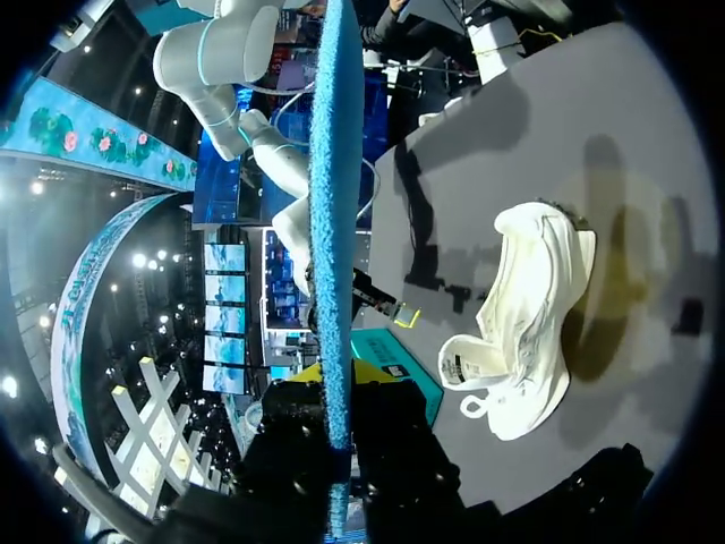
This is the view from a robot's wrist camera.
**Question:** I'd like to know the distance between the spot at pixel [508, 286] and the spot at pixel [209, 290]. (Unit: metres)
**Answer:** About 6.724 metres

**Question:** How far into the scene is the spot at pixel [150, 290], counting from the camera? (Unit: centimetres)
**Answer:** About 394.1 centimetres

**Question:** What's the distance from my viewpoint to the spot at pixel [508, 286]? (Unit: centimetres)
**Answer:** About 22.4 centimetres

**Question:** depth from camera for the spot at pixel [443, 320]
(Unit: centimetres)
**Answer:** About 46.7 centimetres

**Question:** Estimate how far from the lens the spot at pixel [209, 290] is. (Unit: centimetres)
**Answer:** About 556.8 centimetres

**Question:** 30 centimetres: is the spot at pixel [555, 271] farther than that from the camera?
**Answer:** No

